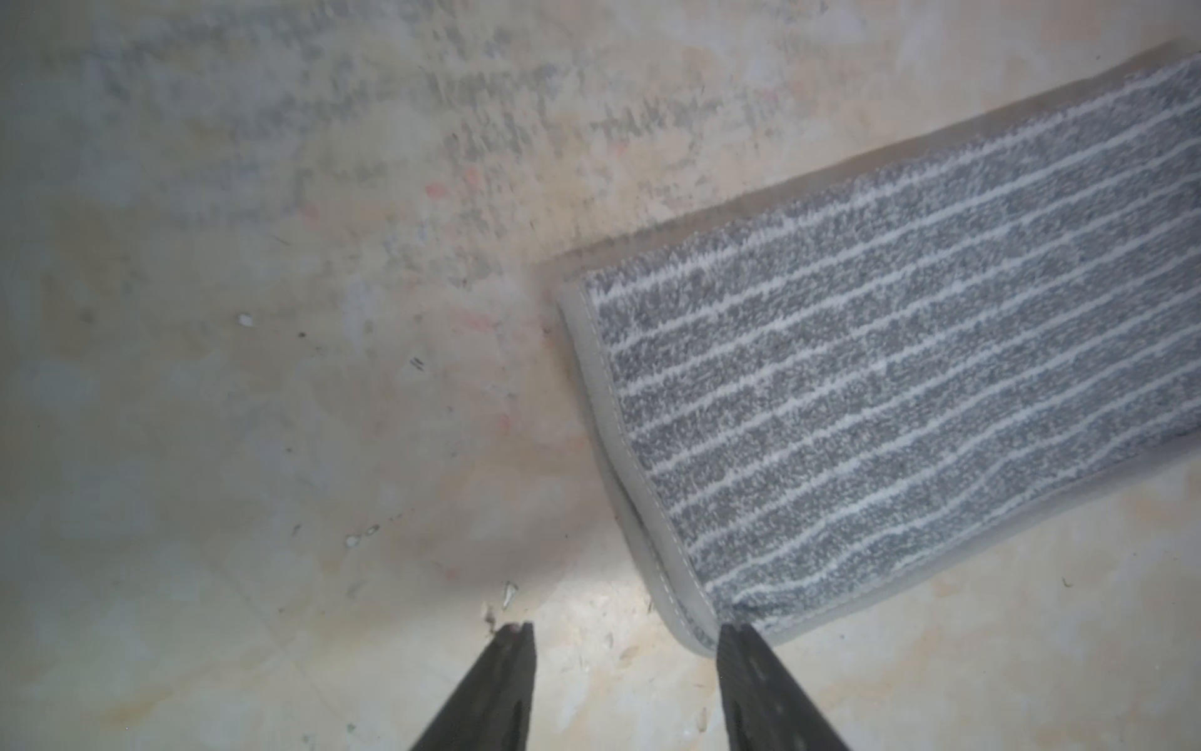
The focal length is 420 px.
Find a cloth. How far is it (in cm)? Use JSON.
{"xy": [911, 402], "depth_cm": 13.9}
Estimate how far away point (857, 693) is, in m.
0.150
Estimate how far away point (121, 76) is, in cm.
10.4
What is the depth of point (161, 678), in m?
0.113
